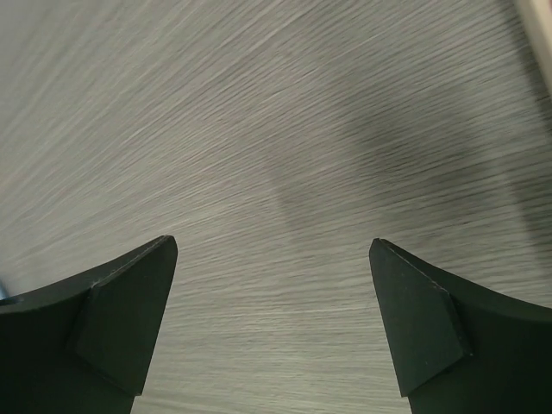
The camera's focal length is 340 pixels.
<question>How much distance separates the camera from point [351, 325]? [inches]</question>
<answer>Around 8 in.</answer>
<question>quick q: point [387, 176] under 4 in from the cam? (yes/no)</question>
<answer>No.</answer>
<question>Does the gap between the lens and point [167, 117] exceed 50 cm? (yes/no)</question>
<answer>No.</answer>
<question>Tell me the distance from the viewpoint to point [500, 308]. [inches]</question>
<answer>Close to 3 in.</answer>
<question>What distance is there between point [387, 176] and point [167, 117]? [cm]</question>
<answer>Around 17 cm.</answer>
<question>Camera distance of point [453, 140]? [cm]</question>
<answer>Somewhere near 16 cm.</answer>
